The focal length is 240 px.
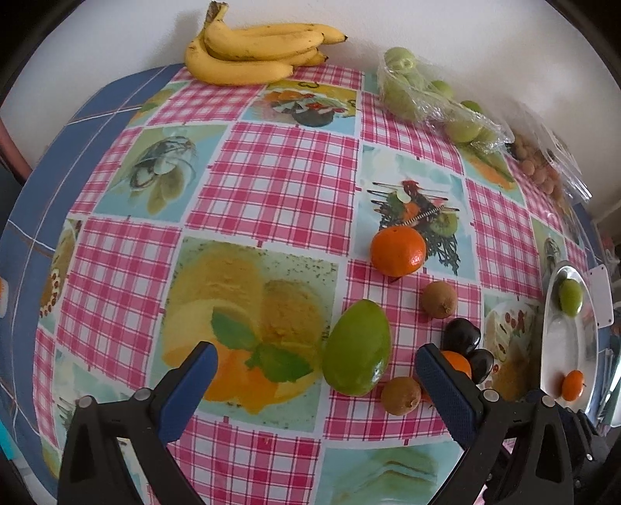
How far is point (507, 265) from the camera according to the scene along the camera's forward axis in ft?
0.61

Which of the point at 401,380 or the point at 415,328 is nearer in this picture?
the point at 401,380

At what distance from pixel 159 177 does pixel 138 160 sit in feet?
0.16

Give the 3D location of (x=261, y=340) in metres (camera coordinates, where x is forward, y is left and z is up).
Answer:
(0.142, 0.033, -0.042)

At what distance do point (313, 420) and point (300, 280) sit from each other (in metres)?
0.09

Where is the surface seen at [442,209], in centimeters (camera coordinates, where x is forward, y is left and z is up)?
(19.1, -11.7, 5.8)

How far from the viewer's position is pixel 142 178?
0.547 feet

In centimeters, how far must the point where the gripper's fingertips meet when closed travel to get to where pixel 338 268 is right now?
5.2

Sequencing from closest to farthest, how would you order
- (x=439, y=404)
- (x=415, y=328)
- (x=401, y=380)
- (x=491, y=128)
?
(x=439, y=404) → (x=401, y=380) → (x=415, y=328) → (x=491, y=128)

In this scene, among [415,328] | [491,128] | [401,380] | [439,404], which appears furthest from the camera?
[491,128]

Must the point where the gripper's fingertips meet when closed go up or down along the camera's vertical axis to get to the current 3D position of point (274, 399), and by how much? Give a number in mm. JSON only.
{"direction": "down", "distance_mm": 43}

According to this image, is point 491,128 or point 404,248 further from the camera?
point 491,128

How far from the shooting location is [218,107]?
7.99 inches

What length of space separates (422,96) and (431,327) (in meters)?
0.22

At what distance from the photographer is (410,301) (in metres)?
0.16

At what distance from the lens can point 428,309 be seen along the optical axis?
0.485 feet

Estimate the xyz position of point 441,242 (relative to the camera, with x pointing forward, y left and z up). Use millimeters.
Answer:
(180, -107, 26)

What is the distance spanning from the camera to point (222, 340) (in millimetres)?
138

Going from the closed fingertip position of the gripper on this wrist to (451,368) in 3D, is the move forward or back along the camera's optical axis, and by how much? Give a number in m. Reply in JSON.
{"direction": "back", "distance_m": 0.049}

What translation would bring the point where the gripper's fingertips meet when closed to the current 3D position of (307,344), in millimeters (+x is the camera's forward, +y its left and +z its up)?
(14, 4, -10)

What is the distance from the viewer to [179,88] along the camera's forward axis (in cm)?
21.8

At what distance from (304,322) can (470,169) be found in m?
0.25

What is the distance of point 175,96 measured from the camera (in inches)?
8.28

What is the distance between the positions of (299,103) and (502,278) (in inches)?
11.02

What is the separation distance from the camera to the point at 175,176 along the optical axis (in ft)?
0.56

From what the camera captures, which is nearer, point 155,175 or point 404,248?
point 404,248

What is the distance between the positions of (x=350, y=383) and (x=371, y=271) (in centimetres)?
8.1
